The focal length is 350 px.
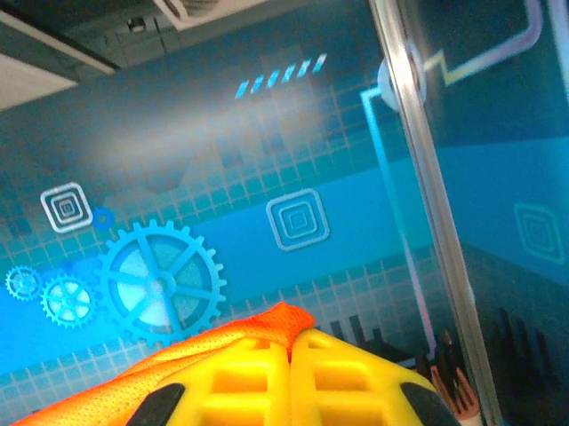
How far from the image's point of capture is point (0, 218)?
0.725 metres

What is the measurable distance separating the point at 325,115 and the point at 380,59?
0.149 meters

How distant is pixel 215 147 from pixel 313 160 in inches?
7.88

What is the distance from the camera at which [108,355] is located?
30.56 inches

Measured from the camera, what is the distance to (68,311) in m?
0.759

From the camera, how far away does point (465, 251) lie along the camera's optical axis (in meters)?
0.679

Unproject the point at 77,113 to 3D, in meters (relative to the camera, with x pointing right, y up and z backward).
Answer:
(-0.418, 0.208, -0.692)

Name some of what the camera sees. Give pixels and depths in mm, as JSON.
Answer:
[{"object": "t-shirt", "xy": [158, 371], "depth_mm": 98}]

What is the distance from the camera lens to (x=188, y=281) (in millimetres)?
751

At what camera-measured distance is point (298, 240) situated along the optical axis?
0.736m

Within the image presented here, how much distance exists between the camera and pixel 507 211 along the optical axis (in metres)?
0.499

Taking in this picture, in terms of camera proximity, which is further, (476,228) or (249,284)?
(249,284)

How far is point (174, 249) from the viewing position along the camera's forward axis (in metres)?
0.740

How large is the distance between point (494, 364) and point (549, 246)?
40.7cm

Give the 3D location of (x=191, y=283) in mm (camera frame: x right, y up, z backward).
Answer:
(-204, -145, -752)

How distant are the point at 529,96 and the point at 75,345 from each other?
3.084ft

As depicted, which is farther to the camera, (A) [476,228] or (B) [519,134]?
(A) [476,228]

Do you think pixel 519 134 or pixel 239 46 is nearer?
pixel 519 134
